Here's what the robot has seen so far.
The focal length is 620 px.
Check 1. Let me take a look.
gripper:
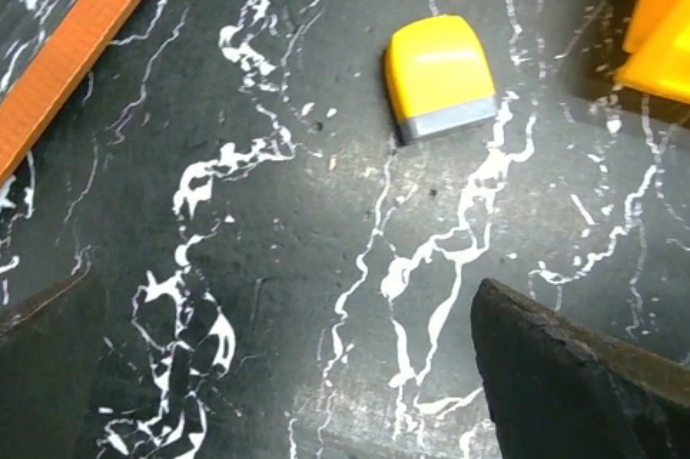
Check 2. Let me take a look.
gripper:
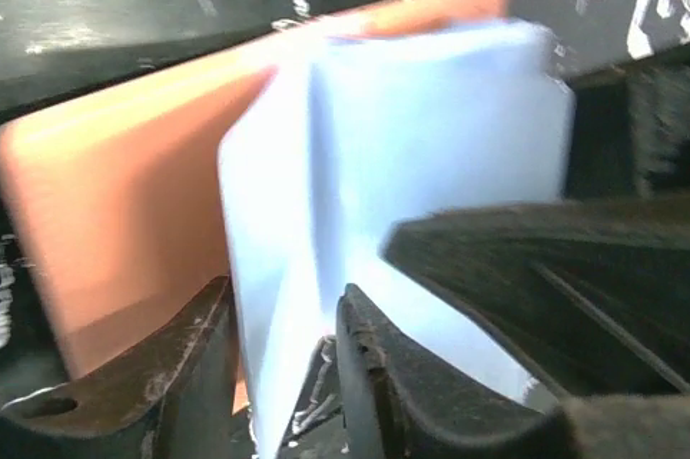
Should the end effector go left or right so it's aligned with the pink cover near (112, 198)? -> left
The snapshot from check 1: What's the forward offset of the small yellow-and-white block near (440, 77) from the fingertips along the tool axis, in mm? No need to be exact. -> 145
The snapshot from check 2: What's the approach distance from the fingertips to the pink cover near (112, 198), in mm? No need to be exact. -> 7
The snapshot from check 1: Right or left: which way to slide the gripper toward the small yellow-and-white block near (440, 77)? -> right
